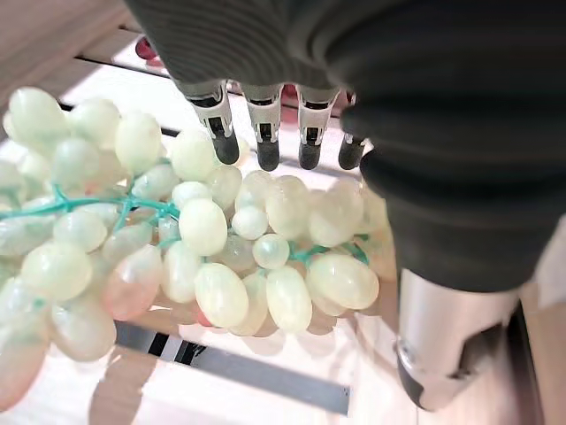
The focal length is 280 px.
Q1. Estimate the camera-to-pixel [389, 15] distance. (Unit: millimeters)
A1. 44 millimetres

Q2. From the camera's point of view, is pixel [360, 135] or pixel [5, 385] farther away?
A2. Pixel [5, 385]

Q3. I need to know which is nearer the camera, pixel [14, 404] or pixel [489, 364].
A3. Pixel [489, 364]

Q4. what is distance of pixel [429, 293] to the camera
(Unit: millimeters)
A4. 65 millimetres

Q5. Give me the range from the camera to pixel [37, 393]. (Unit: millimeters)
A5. 116 millimetres

